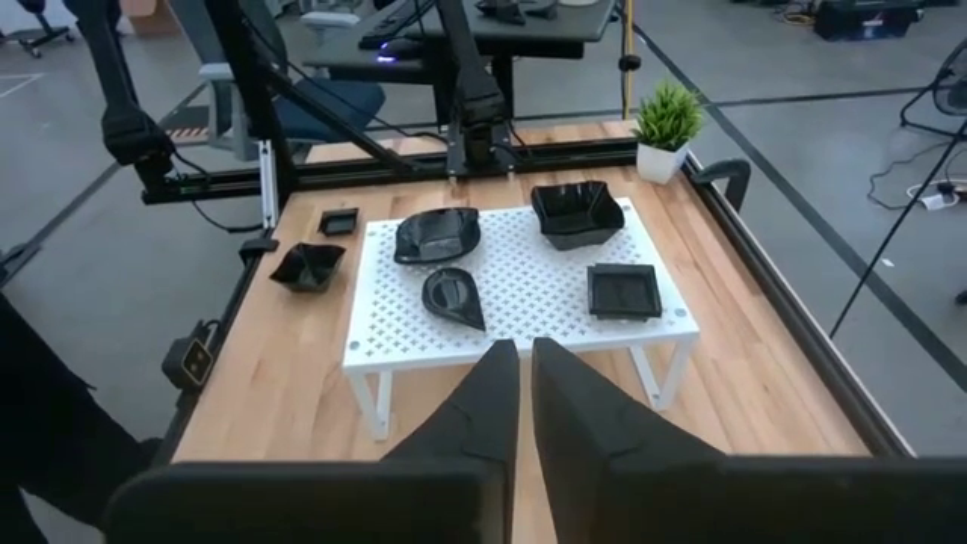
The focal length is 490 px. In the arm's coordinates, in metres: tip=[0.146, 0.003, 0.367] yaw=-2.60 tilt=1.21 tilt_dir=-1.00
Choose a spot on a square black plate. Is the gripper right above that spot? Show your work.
Square black plate: at (623, 284)
Spot straight below the gripper: below the picture
Gap right in the picture ≈ 0.104 m
Gap up in the picture ≈ 0.269 m
Picture right, in the arm's axes = (cos(yaw), sin(yaw)) = (cos(-2.60), sin(-2.60)) = (-0.857, -0.516)
Picture up, in the arm's axes = (-sin(yaw), cos(yaw)) = (0.516, -0.857)
Move = gap right × picture right + gap up × picture up = 0.104 × (-0.857, -0.516) + 0.269 × (0.516, -0.857) = (0.050, -0.284) m
Target = tip + move = (0.146, 0.003) + (0.050, -0.284) = (0.196, -0.281) m
Distance to move = √(0.050² + (-0.284)²) = 0.288 m
Lined up (within 0.02 m)? 0.288 ≥ 0.02, so no
